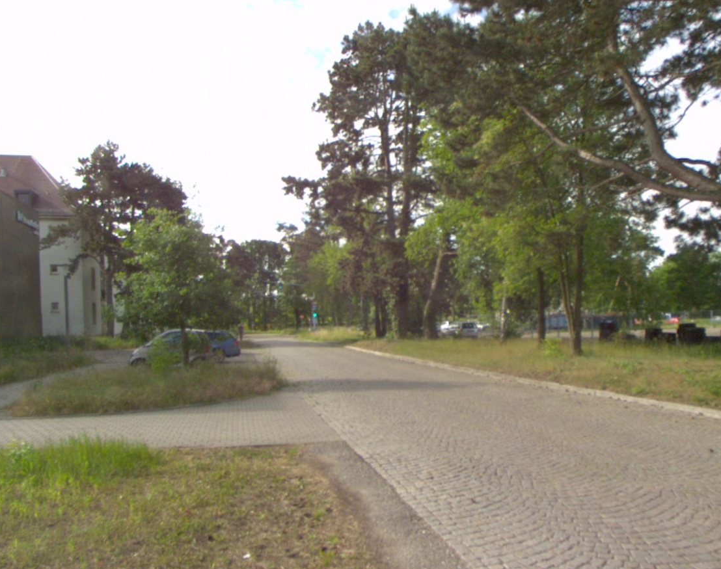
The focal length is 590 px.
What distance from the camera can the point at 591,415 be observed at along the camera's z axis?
31.6 feet

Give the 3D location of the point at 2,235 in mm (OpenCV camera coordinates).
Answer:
(-21531, -2797, 37557)

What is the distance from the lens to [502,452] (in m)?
7.16

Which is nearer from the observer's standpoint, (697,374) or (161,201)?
(697,374)

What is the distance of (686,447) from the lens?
7.14 metres

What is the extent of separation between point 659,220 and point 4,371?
19.1m

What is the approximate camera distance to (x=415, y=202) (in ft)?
135

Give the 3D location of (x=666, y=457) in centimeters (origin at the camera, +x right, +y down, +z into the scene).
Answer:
(357, 202, 655)

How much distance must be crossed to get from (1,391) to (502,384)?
1305cm

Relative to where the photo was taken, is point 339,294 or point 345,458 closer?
point 345,458

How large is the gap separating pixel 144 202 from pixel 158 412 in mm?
43729

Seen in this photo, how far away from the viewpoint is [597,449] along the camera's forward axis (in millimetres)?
7187

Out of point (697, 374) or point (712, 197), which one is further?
point (697, 374)

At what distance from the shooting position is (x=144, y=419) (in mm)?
10982

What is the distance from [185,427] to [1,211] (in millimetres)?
33983

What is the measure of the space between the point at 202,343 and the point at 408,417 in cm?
981

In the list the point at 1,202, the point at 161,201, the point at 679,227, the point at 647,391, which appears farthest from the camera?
the point at 161,201

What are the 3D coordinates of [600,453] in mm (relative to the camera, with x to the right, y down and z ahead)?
(2928, 2057, 6873)

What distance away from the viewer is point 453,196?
52.8 ft

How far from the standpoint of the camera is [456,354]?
23018 millimetres

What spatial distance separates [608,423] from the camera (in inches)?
354

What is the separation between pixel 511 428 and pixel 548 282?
14.9 m

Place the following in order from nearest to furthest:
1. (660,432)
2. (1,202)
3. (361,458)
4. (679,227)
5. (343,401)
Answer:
(361,458)
(660,432)
(343,401)
(679,227)
(1,202)
